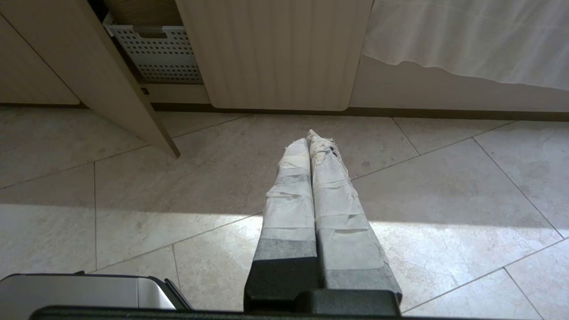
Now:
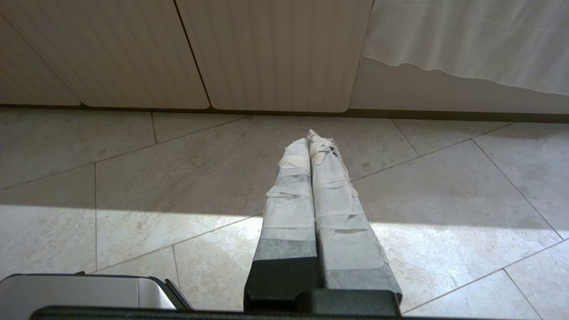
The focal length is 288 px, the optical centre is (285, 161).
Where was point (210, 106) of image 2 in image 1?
[209, 104]
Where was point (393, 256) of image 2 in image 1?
[393, 255]
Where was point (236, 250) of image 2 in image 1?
[236, 249]
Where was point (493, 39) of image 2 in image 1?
[494, 37]
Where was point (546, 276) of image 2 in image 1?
[547, 275]
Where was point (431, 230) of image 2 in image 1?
[432, 229]
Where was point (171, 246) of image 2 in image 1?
[171, 245]
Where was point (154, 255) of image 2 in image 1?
[153, 254]
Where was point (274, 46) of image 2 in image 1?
[274, 45]
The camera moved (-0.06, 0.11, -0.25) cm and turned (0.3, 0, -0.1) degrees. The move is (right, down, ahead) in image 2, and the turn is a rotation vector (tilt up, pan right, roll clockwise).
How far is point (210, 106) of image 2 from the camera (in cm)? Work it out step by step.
In image 1: (209, 104)
Lens distortion: small
Without the rotation = (209, 104) rotated by (-0.3, 0, 0.1) degrees = (209, 105)
Shift in x = 209 - 210 = -1 px, too small to triangulate
Estimated depth: about 90.9 cm
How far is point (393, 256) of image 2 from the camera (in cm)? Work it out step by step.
In image 1: (393, 255)
Lens distortion: small
Without the rotation = (393, 255) rotated by (-0.3, 0, 0.1) degrees = (393, 257)
Shift in y = 257 - 256 = 1 px, too small to triangulate
Estimated depth: about 69.6 cm
